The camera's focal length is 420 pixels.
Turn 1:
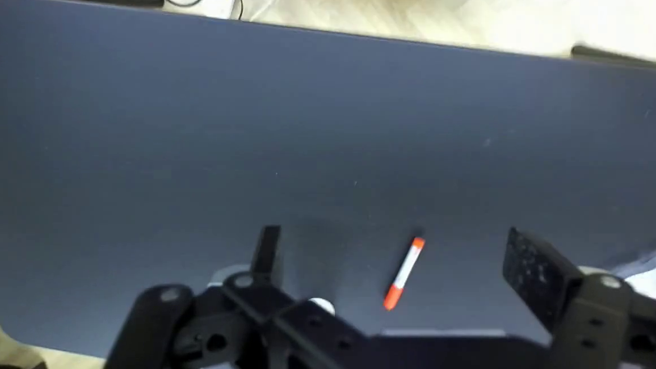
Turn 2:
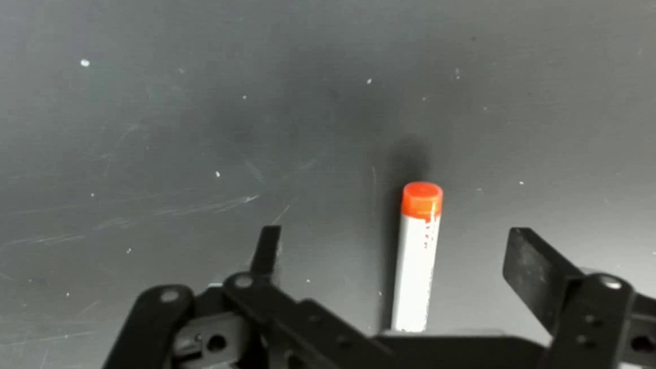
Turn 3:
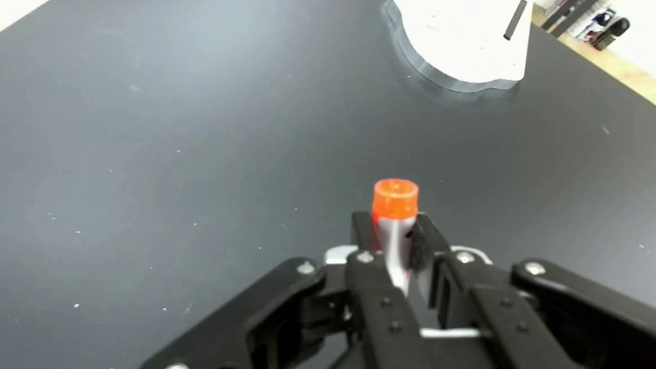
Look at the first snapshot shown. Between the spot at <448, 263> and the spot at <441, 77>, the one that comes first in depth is the spot at <441, 77>.
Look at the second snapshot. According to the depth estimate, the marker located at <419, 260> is 182 mm from the camera.
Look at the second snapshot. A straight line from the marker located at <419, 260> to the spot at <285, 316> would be 103 mm long.
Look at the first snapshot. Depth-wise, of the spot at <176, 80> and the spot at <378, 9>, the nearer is the spot at <176, 80>.
